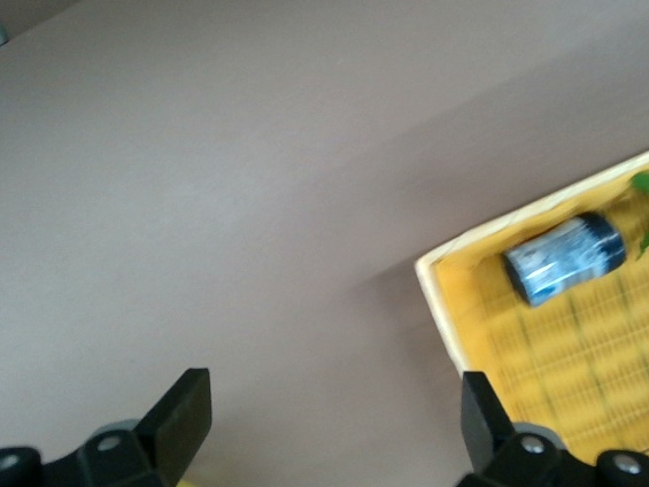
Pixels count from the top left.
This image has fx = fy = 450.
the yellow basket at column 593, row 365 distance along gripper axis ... 21 cm.
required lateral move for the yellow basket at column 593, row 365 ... Right.
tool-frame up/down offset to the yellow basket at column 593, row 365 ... Down by 9 cm.
